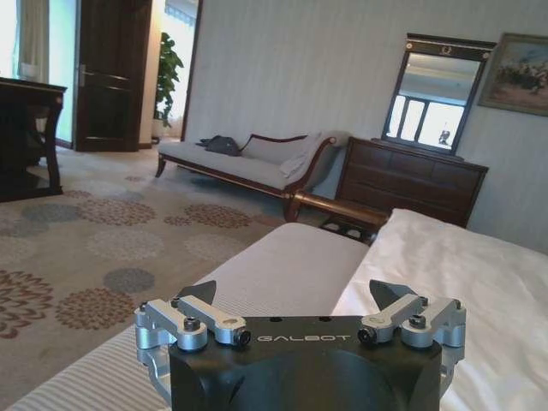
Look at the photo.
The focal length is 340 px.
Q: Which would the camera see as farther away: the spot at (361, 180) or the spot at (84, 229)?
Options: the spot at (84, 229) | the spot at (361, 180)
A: the spot at (361, 180)
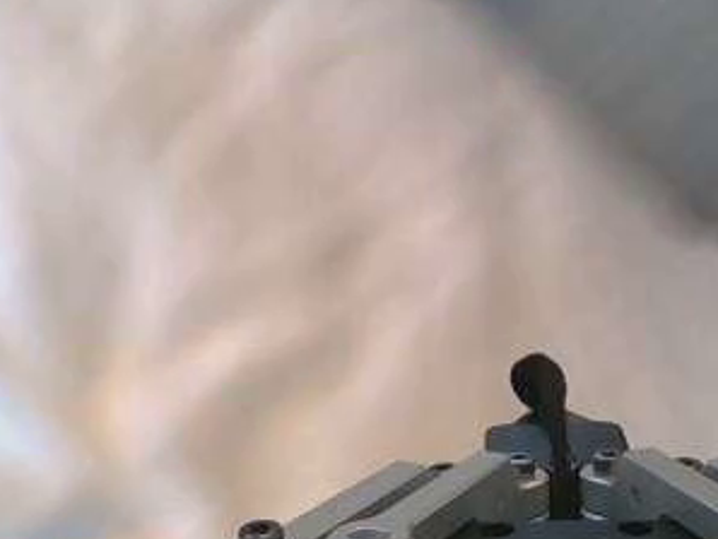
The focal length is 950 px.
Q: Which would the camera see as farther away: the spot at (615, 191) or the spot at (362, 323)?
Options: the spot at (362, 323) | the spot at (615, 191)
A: the spot at (615, 191)
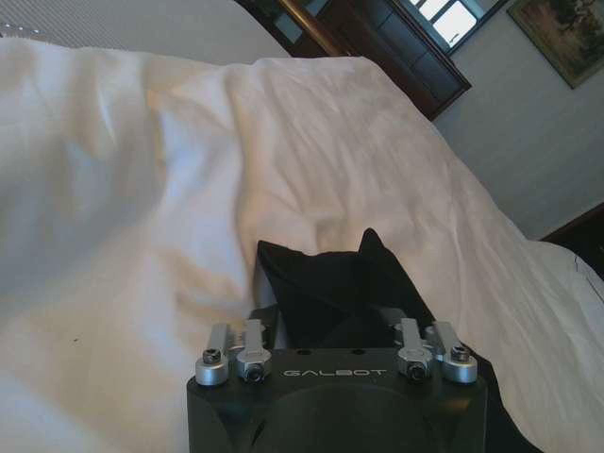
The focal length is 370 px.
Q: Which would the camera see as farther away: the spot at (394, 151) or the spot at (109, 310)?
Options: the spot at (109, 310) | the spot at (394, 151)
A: the spot at (394, 151)
